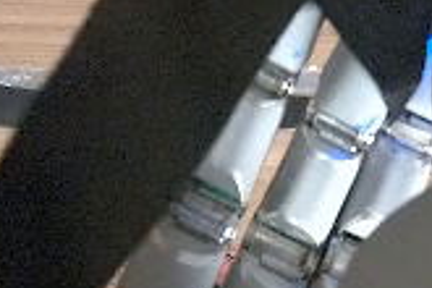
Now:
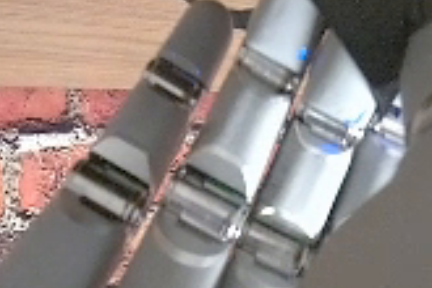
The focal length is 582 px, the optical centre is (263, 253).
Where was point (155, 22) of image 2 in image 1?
out of view
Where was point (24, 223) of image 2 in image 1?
out of view
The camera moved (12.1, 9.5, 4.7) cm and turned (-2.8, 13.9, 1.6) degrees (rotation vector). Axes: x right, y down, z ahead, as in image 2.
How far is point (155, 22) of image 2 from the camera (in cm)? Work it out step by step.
Match in image 1: out of view, so can't triangulate
Depth by eye ≈ 45.4 cm
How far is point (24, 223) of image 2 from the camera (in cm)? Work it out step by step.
Match in image 1: out of view, so can't triangulate
Depth by eye ≈ 48.6 cm
